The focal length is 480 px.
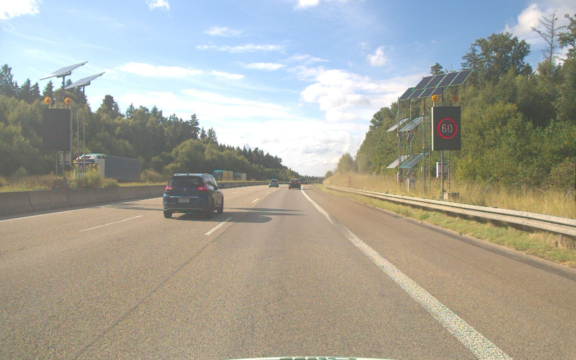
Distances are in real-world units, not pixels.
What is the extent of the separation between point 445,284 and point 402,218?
13247mm

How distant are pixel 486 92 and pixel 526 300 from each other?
62631mm

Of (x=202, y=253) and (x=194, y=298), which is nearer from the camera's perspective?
(x=194, y=298)

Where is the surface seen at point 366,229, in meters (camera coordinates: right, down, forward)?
(2.24, 1.53, 14.82)

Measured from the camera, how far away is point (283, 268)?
8367 millimetres

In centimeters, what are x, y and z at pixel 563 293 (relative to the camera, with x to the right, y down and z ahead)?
(381, 156, 682)

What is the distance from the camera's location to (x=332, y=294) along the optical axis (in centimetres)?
647

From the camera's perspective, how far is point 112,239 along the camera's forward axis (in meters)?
11.9

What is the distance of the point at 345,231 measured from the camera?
1448 centimetres

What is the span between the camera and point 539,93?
6935 centimetres

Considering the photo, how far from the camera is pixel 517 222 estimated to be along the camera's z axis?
12.1 m

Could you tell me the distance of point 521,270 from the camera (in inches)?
346

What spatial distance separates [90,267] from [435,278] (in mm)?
5676

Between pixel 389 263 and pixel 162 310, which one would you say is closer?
pixel 162 310

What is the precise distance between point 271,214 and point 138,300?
15224 mm

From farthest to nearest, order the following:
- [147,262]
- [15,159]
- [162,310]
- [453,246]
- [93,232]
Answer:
1. [15,159]
2. [93,232]
3. [453,246]
4. [147,262]
5. [162,310]

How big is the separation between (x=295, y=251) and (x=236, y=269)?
2.33 m

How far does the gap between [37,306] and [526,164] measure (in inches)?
1299

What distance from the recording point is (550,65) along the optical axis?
229 feet

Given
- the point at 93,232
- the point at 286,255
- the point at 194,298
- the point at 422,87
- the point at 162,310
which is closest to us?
the point at 162,310

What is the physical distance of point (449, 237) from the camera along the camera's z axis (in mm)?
13353

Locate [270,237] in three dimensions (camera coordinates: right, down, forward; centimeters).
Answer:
(-60, 154, 1293)
